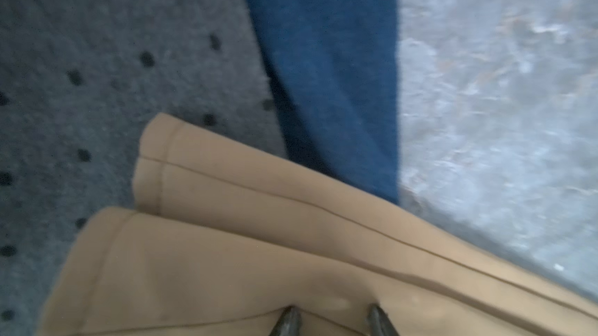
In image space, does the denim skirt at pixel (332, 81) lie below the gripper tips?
No.
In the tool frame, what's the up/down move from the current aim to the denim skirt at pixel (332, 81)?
Up: 79 mm.
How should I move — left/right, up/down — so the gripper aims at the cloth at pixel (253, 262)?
Left: 33 mm, then up: 17 mm.
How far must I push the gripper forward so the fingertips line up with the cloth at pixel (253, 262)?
10 mm.
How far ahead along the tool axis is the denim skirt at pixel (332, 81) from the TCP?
43 mm.
